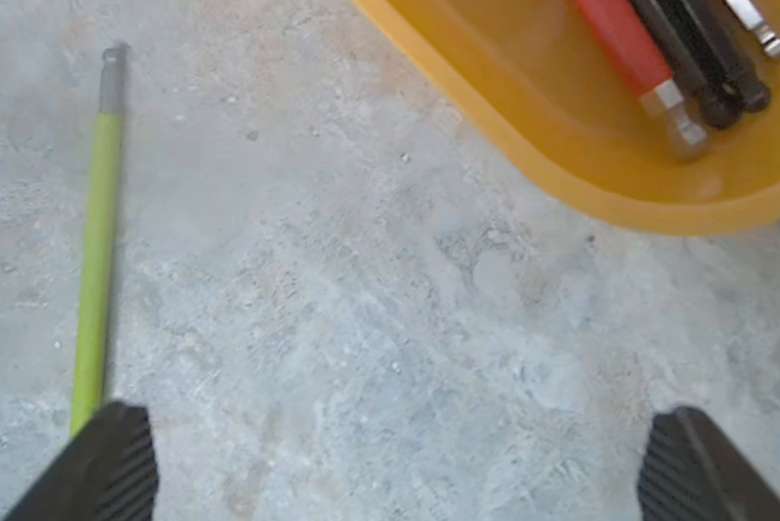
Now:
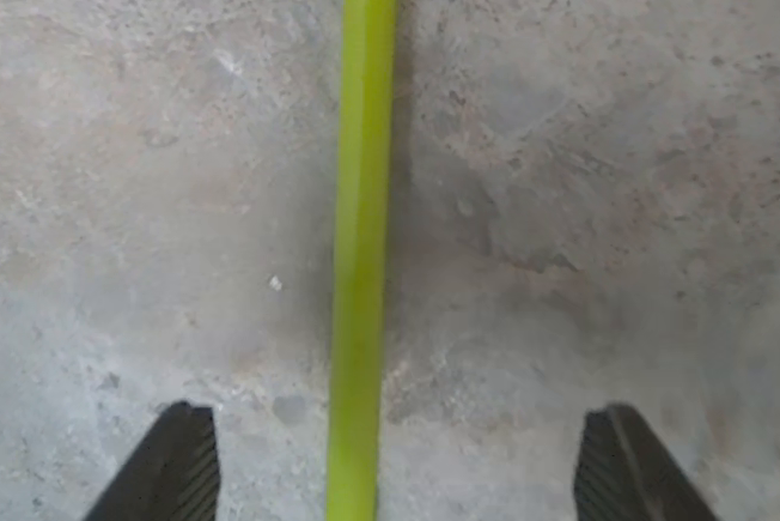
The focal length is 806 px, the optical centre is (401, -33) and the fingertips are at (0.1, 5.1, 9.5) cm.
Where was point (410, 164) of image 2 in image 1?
[122, 279]
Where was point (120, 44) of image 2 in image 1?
out of view
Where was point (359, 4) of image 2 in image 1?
[98, 198]
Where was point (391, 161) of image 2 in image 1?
[114, 277]
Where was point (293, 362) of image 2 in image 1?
[62, 389]
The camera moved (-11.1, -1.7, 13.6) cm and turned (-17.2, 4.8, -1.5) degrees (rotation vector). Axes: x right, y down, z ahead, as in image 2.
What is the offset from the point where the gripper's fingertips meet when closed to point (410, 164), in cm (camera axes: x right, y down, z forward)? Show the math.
Same point in image 1: (122, 279)
Lens distortion: small
With the camera's turn undone = (122, 279) rotated by (17.2, -4.8, 1.5) degrees = (60, 20)
Parallax in x = 60 − 410 = -350 px
Pixels from centre = 60 − 401 = -341 px
Depth = (focal length × move right − pixels from centre × move ahead) ÷ parallax = (806 × (-11.1) − (-341) × 13.6) ÷ (-350) = (-8946.6 − (-4637.6)) ÷ (-350) = -4309 ÷ (-350) = 12.3 cm
Right of the camera ≈ 0.1 cm
Down from the camera ≈ 2.8 cm
From the fingertips = (right, down, depth) − fingertips = (0.1, 2.8, 12.3) − (0.1, 5.1, 9.5) = (0.0, -2.3, 2.8) cm
If I closed now, would that point be between the fingertips? no
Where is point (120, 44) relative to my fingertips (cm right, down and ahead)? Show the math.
Same point in image 1: out of view, so can't triangulate
Estimated depth ≈ 12.1 cm
Right of the camera = (x − centre x) × depth ÷ focal length = (120 − 401) × 12.1 ÷ 806 = -4.2 cm
Down from the camera = (y − centre y) × depth ÷ focal length = (44 − (-33)) × 12.1 ÷ 806 = 1.2 cm
From the fingertips = (right, down, depth) − fingertips = (-4.2, 1.2, 12.1) − (0.1, 5.1, 9.5) = (-4.3, -3.9, 2.6) cm
If I closed now, would that point be between the fingertips? no
